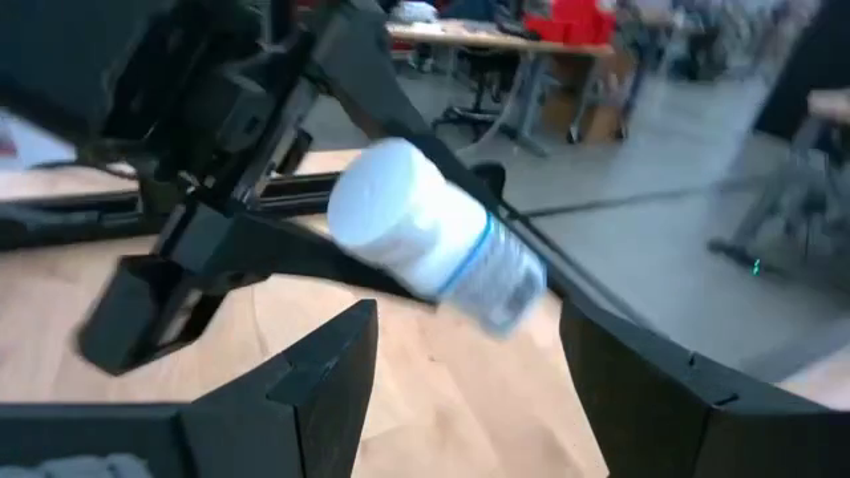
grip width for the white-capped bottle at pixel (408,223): 36 millimeters.
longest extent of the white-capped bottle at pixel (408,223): 82 millimeters.
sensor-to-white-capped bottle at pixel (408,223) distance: 126 millimeters.
